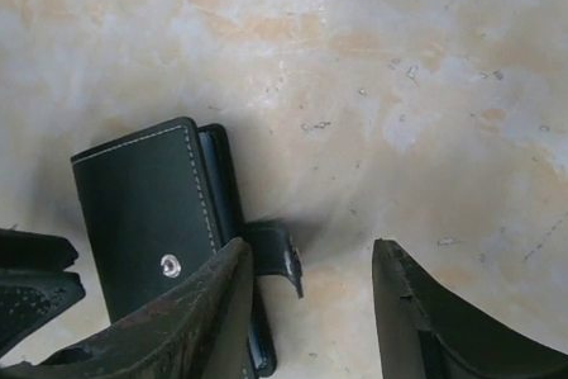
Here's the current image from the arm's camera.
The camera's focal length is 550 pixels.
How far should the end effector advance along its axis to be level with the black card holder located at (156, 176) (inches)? 2.0
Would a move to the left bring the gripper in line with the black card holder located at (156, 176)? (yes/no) Yes.
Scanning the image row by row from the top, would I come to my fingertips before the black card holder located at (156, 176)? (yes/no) No.
